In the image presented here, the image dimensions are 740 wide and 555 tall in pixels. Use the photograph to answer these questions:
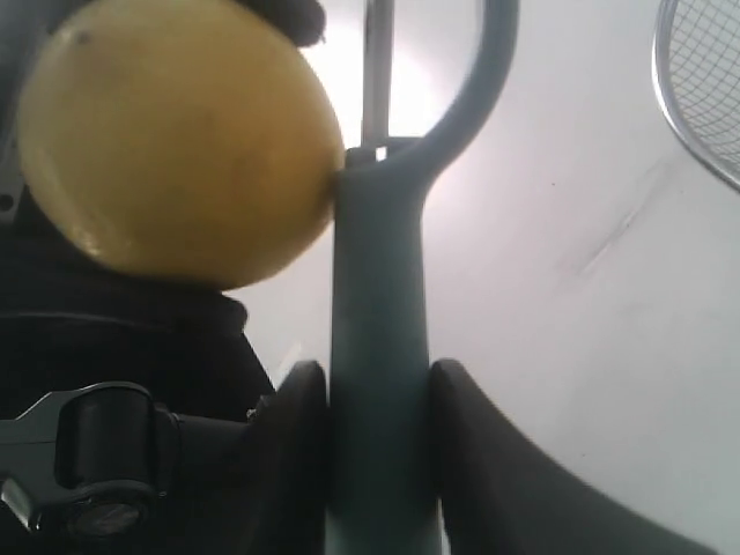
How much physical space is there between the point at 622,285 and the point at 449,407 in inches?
9.33

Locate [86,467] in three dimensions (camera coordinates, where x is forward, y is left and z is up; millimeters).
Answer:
(382, 188, -142)

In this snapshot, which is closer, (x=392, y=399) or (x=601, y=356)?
(x=392, y=399)

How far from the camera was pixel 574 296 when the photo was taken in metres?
0.317

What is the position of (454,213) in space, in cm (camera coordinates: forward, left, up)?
(41.4, -6.3, 2.9)

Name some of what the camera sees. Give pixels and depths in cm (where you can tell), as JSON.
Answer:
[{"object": "lemon", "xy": [175, 139]}, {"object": "peeler", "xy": [380, 348], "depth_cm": 10.3}]

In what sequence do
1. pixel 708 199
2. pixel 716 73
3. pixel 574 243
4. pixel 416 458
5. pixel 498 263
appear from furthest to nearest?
pixel 498 263
pixel 574 243
pixel 708 199
pixel 716 73
pixel 416 458

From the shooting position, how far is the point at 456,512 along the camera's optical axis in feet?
0.271

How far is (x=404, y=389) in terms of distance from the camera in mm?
101

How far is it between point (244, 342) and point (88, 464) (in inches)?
9.10

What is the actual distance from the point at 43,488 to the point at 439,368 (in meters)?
0.364

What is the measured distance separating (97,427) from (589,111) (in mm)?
391

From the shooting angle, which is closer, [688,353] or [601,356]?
[688,353]

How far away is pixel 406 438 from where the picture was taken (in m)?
0.099

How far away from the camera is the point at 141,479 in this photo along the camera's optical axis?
0.392m

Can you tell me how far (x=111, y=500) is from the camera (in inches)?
14.90

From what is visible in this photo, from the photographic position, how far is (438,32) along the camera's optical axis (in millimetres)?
509

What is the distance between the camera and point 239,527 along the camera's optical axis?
0.208 ft
